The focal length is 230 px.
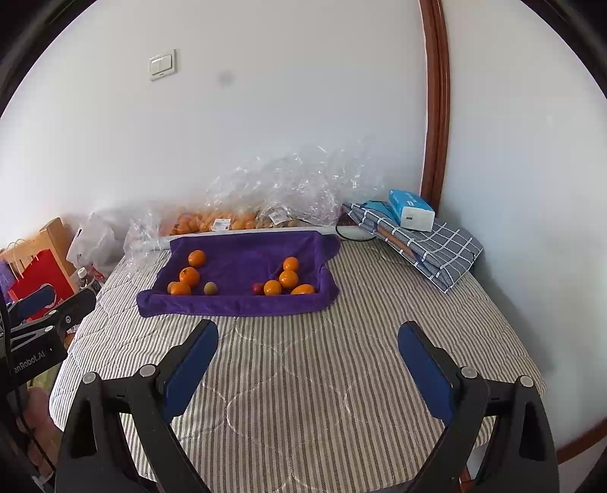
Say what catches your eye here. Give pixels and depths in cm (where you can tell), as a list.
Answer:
- blue tissue pack (412,209): 50.7 cm
- purple towel (250,250): 51.8 cm
- folded checked cloth (429,243)

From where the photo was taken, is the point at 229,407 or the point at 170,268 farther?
the point at 170,268

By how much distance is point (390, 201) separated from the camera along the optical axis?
623mm

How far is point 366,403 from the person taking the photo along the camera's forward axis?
0.25 metres

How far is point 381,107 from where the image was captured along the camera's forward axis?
0.55 meters

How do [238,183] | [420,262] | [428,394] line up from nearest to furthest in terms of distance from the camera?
[428,394], [420,262], [238,183]

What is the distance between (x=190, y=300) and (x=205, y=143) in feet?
1.49

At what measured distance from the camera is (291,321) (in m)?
0.37

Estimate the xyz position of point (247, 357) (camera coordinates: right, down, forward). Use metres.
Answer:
(-0.089, 0.145, 0.312)

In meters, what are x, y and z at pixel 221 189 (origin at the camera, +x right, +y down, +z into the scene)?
(-0.246, -0.195, 0.610)

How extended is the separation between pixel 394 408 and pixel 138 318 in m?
0.46

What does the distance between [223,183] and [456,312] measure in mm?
647

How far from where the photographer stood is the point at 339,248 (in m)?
0.54

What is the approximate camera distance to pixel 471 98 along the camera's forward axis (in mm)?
400

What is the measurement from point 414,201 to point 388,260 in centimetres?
17.2

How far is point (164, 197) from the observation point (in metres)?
0.62

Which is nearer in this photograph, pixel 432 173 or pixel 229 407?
pixel 229 407

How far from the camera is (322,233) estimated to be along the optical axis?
546mm
